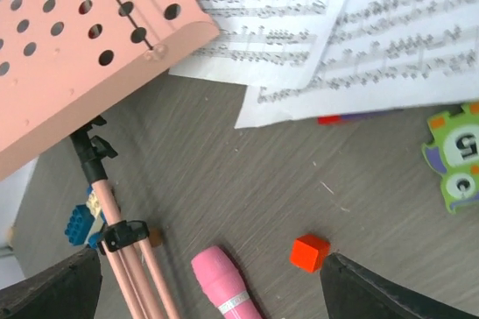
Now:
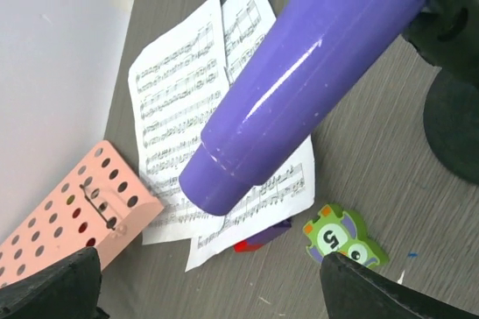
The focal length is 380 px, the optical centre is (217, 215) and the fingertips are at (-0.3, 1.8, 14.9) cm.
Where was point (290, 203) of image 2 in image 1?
[440, 84]
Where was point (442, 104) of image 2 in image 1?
out of view
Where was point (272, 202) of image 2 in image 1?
[407, 74]
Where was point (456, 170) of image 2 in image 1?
out of view
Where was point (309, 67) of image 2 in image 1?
out of view
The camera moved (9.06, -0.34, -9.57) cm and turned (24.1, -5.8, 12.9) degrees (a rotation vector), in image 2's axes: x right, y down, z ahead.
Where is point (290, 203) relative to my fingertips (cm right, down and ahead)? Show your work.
Match in image 1: (440, 84)
Lens distortion: small
Without the rotation = (440, 84) rotated by (-24.1, 5.8, -12.9) degrees = (457, 195)
Parallax in x = 457 - 290 = 167 px
Pixels from centre = 457 - 217 = 240 px
Depth = (focal length * move right - pixels from centre * move ahead) / parallax = (380 * 9.06 - 240 * (-9.57)) / 167 = (3442.8 - (-2296.8)) / 167 = 5739.6 / 167 = 34.4 cm
Right of the camera = (x - centre x) * depth / focal length = (290 - 217) * 34.4 / 380 = 6.6 cm
Down from the camera = (y - centre y) * depth / focal length = (203 - 215) * 34.4 / 380 = -1.1 cm
Offset = (right, down, depth) - fingertips = (6.6, -1.1, 34.4) - (-0.3, 1.8, 14.9) = (6.9, -2.9, 19.5) cm
If I closed now, would that point be between the fingertips? no
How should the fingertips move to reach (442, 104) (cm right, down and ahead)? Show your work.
Match in image 1: out of view, so can't triangulate
Depth ~ 27.0 cm
Right of the camera ~ 16.2 cm
Down from the camera ~ -7.9 cm
Offset = (right, down, depth) - fingertips = (16.2, -7.9, 27.0) - (-0.3, 1.8, 14.9) = (16.5, -9.7, 12.1) cm
If I closed now, would that point be between the fingertips? no
